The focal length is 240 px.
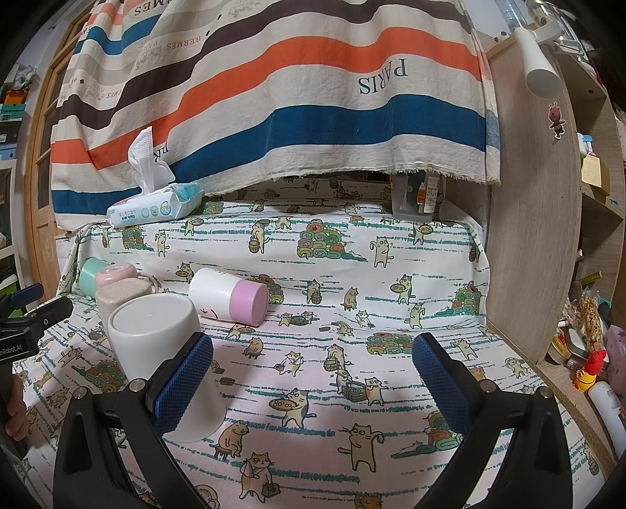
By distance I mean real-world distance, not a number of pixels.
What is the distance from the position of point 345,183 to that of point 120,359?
510 mm

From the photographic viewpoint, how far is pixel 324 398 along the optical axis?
211mm

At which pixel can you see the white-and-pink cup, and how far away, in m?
[229,295], 0.323 m

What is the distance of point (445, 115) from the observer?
0.261m

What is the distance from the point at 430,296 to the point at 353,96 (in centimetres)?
37.8

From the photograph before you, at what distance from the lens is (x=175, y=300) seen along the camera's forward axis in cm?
17.2

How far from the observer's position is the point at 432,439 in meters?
0.151

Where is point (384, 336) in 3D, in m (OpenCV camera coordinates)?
(0.103, 0.103, 0.326)

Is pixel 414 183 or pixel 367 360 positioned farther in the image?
pixel 414 183

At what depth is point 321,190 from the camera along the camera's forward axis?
520 mm

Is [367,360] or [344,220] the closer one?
[367,360]

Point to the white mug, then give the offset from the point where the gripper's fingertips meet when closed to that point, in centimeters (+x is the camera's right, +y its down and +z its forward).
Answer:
[156, 336], offset (-10.2, 1.0, -0.4)

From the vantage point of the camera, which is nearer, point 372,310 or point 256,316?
point 256,316

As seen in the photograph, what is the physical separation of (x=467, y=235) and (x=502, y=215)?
7.9cm

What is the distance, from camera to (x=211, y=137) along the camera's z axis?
39.1 centimetres

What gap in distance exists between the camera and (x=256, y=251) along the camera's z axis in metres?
0.382

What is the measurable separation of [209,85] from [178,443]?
1.817ft

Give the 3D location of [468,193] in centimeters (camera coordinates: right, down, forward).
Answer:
(31.0, -14.1, 39.2)

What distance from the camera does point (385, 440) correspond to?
0.160 meters

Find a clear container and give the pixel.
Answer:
[416, 197]
